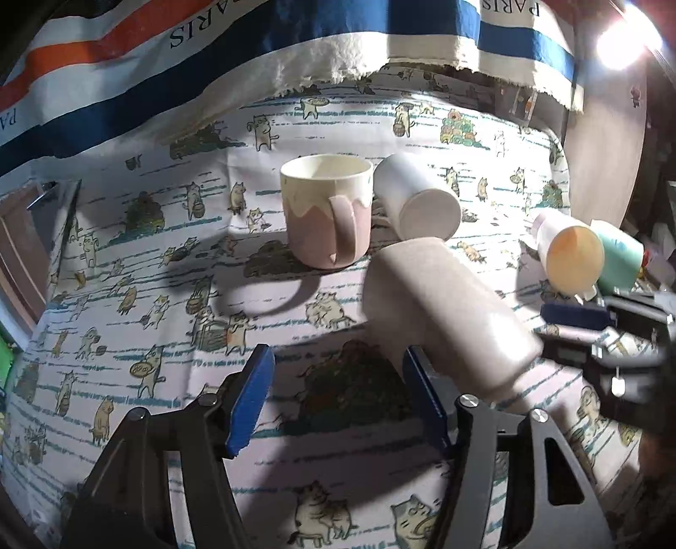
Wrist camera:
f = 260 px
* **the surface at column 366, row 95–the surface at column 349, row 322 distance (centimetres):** 32.4
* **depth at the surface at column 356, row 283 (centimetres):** 23.0
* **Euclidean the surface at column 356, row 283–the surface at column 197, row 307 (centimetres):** 14.5
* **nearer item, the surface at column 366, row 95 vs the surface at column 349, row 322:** surface at column 349, row 322
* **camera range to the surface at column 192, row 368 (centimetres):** 16.2
